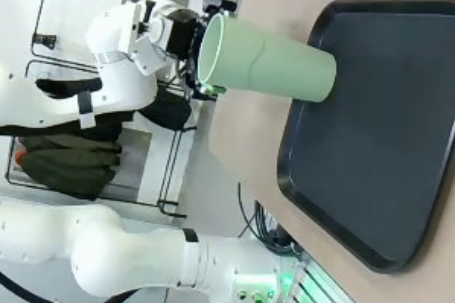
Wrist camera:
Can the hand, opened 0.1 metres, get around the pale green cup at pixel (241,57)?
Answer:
Yes.
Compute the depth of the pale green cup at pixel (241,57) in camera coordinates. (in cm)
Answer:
62.2 centimetres.
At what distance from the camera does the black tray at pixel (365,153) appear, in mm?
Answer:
577 millimetres.
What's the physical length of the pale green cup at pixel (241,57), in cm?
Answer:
17.1 centimetres.
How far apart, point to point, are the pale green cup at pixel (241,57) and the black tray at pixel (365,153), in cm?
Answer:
17.8 centimetres.
